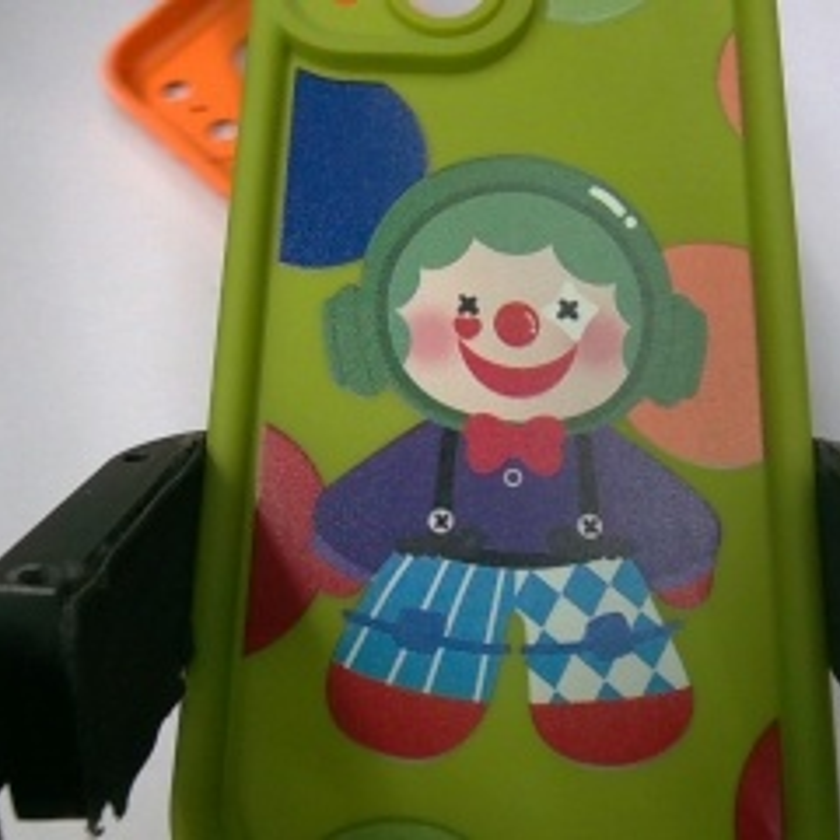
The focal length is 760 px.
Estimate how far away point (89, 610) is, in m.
0.061
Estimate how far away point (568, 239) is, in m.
0.088
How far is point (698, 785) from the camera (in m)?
0.074
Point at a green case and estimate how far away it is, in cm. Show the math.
Pixel: (509, 435)
Endpoints: (211, 420), (806, 420)
Size in the image = 806 - 211 = 595 px
Real size ≈ 6.4 cm
Depth = focal length * real size / size in the image = 760 * 6.4 / 595 = 8.2 cm
